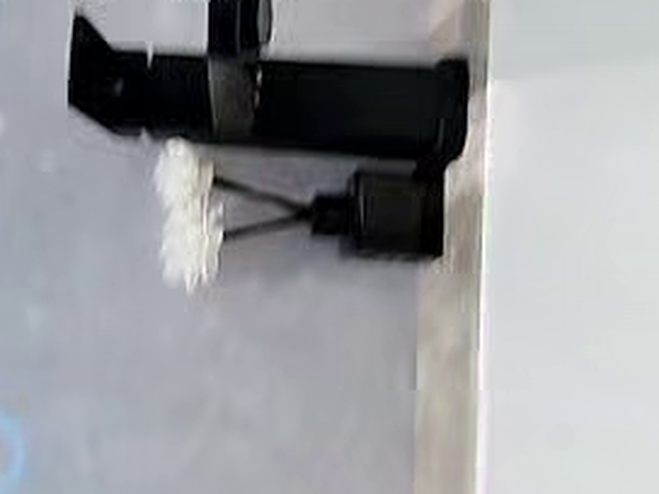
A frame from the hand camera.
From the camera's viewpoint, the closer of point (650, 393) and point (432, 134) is point (650, 393).
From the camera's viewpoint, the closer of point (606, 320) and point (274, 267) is point (606, 320).
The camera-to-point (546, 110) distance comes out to 32.6 cm.
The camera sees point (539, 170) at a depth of 32.3 cm.
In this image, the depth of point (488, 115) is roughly 33.1 cm.
